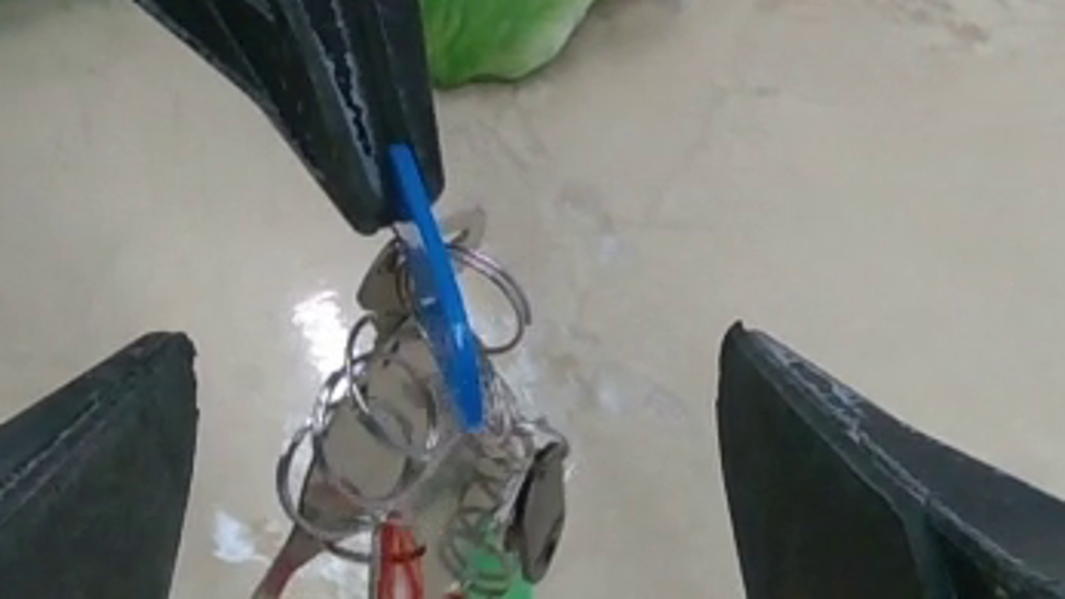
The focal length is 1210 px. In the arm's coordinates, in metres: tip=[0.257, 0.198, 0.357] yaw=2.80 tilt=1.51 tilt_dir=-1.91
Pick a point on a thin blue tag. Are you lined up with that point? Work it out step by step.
Thin blue tag: pixel (434, 281)
Where the gripper would land if lowered vertically: (443, 495)
Offset right in the picture ≈ -0.002 m
Offset up in the picture ≈ 0.018 m
Picture right, in the arm's axes = (cos(yaw), sin(yaw)) = (cos(2.80), sin(2.80)) = (-0.942, 0.335)
Picture up, in the arm's axes = (-sin(yaw), cos(yaw)) = (-0.335, -0.942)
Move = offset right * picture right + offset up * picture up = -0.002 * (-0.942, 0.335) + 0.018 * (-0.335, -0.942) = (-0.004, -0.018) m
Target = tip + move = (0.257, 0.198) + (-0.004, -0.018) = (0.253, 0.180) m
Length of the move = sqrt((-0.004)^2 + (-0.018)^2) = 0.018 m
Lined up (within 0.02 m)? 0.018 < 0.02, so yes
